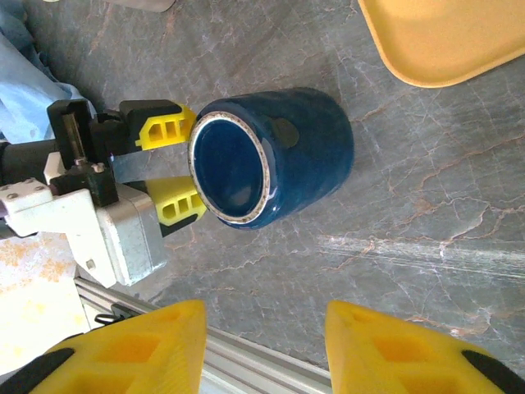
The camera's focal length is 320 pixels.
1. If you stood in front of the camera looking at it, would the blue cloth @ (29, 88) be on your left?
no
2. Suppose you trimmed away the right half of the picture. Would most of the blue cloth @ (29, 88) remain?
yes
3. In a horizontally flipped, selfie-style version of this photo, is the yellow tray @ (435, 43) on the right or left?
left
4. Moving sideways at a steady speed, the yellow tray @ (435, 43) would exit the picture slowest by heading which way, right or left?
left
